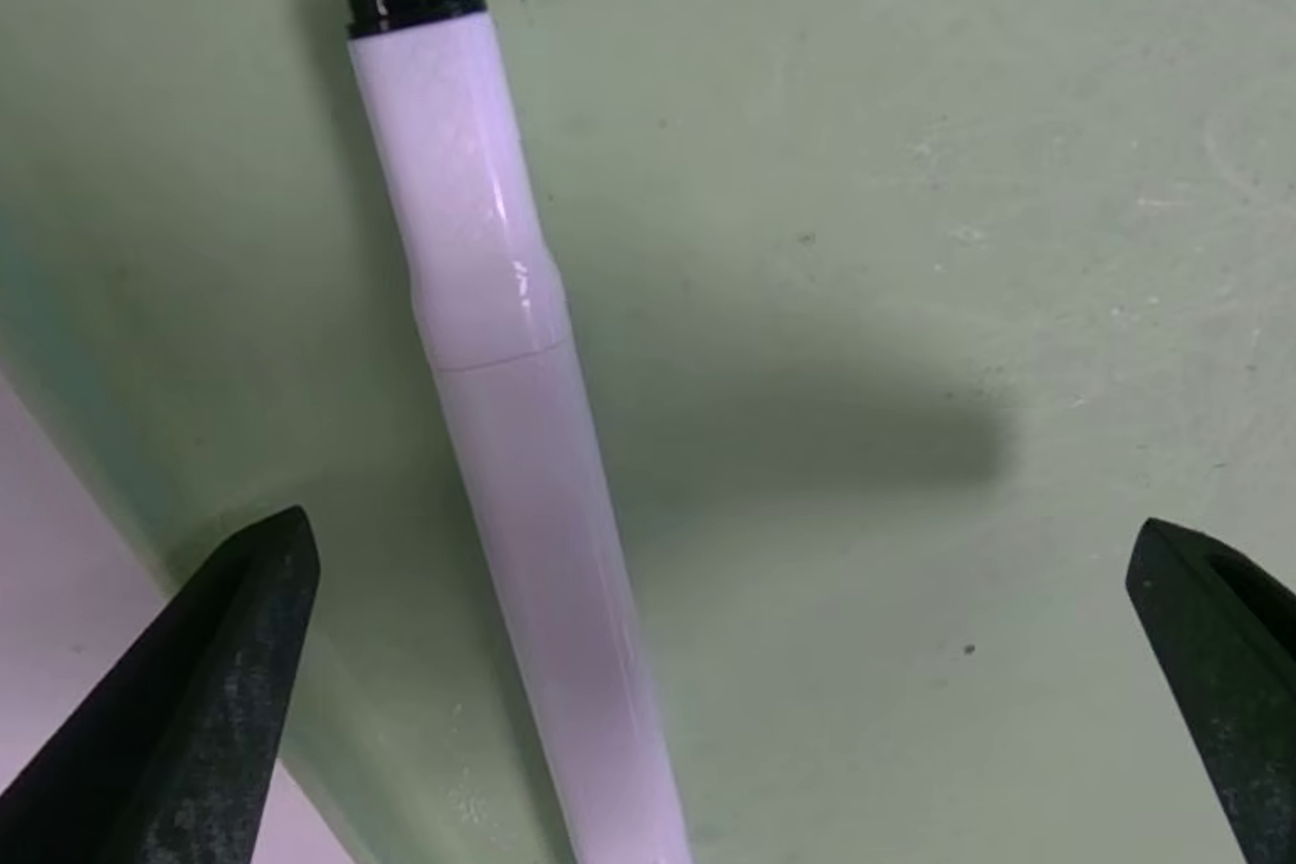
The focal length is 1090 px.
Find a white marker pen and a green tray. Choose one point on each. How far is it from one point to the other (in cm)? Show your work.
White marker pen: pixel (535, 535), depth ≈ 12.4 cm
Green tray: pixel (1083, 315), depth ≈ 13.3 cm
Offset across the image ≈ 7.2 cm
Depth offset = 13.3 - 12.4 = 0.9 cm
Distance = sqrt(offset across the image^2 + depth offset^2) = sqrt(7.2^2 + 0.9^2) = 7.3 cm
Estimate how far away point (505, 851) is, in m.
0.164
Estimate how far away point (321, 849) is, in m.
0.163
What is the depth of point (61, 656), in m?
0.142
